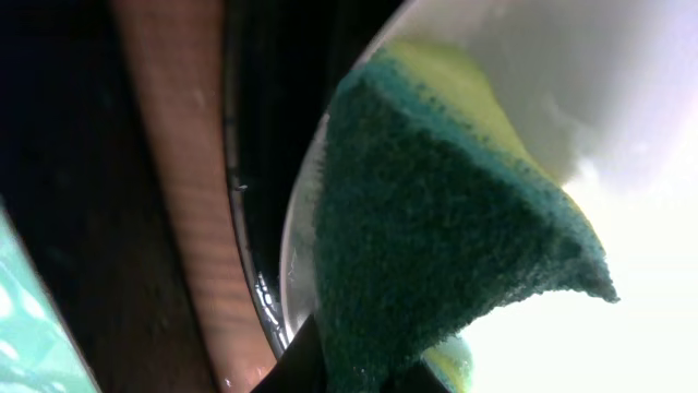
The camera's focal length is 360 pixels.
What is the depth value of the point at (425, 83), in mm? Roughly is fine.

75 mm

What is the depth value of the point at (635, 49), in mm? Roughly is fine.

73 mm

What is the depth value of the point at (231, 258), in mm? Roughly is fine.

109 mm

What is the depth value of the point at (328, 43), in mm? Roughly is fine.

77 mm

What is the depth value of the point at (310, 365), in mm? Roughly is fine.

62 mm

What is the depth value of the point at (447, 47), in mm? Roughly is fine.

78 mm

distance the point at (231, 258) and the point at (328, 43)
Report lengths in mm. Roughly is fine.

69 mm

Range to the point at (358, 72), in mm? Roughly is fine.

74 mm

